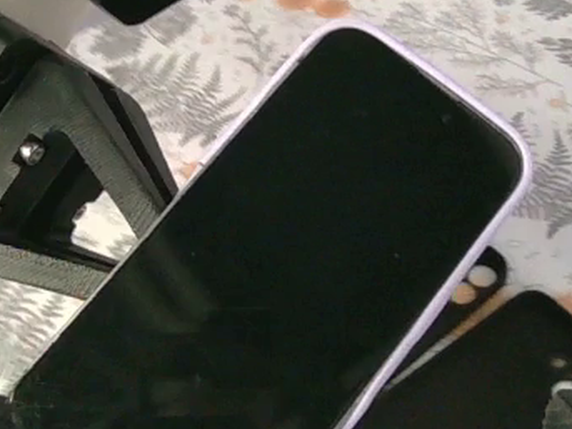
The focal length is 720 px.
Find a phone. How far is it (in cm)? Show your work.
Location: (209, 378)
Edges: (167, 209), (379, 387)
Span in the image = √((379 - 167)² + (387 - 209)²) = 277 px
Physical span ≈ 7.2 cm
Distance = focal length × physical span / span in the image = 720 × 7.2 / 277 = 18.7 cm
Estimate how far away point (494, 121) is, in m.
0.205
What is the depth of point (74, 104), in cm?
19.6
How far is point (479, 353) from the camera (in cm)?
41.1
